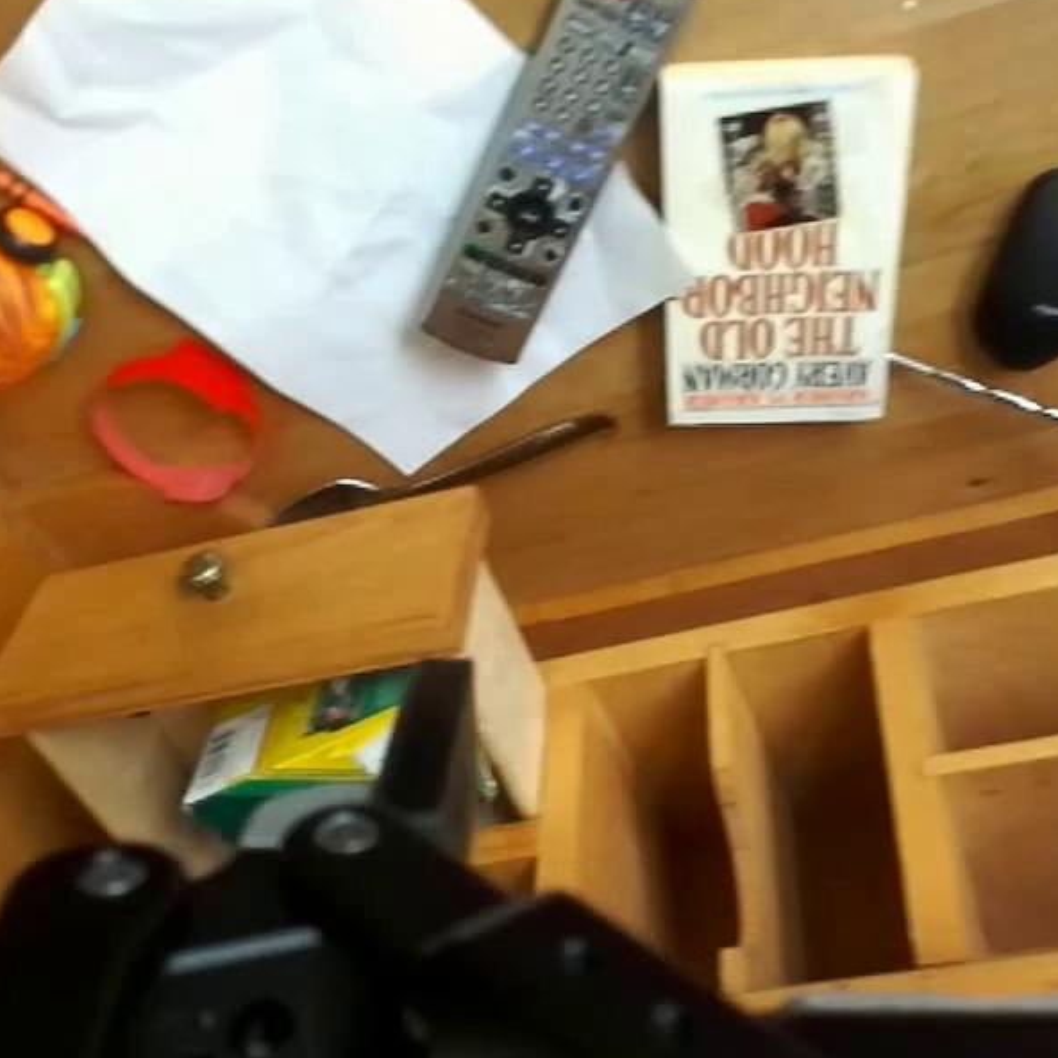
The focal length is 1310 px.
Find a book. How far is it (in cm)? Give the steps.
Pixel: (783, 129)
Edge pixels: (675, 243), (900, 238)
Span in pixels = √((900 - 675)² + (243 - 238)²) = 225 px
True span ≈ 10.0 cm
Depth = focal length × true span / span in pixels = 1310 × 10.0 / 225 = 58.2 cm
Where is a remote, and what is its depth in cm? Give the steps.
Pixel: (624, 0)
Edge pixels: (498, 128), (603, 178)
Span in pixels = √((603 - 498)² + (178 - 128)²) = 116 px
True span ≈ 4.9 cm
Depth = focal length × true span / span in pixels = 1310 × 4.9 / 116 = 55.3 cm
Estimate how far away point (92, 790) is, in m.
0.567
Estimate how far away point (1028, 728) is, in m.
0.600
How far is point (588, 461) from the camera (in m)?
0.712
